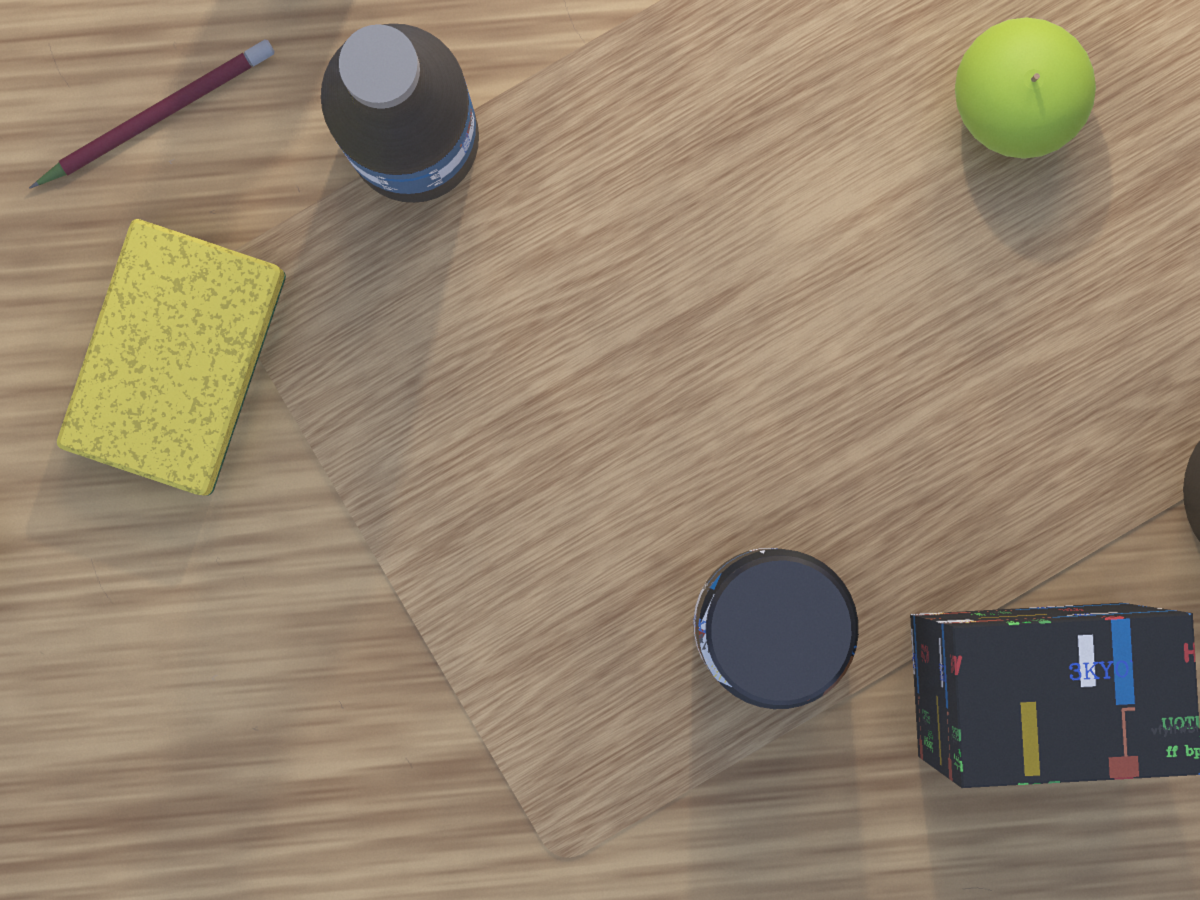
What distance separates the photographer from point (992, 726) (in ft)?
4.197

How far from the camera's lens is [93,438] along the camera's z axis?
142.7cm

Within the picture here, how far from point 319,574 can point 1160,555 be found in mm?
381

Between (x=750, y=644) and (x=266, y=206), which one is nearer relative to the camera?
(x=750, y=644)

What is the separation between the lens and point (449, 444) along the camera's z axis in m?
1.458

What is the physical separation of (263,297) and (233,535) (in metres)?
0.111

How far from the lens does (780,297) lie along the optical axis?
57.45 inches

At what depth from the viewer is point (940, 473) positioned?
1.457m

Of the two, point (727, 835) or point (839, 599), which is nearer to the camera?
point (839, 599)

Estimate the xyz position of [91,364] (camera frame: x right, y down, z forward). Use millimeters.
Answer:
(-225, -38, 1428)

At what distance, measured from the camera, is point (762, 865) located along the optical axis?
57.26 inches

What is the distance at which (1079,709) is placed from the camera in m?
1.279

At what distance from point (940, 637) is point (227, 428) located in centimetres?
33.3

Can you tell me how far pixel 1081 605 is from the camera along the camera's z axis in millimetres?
1445

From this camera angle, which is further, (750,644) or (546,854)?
(546,854)

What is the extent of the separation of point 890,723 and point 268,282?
1.124ft

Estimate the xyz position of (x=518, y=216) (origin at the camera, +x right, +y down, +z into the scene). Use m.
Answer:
(-0.037, -0.106, 1.460)
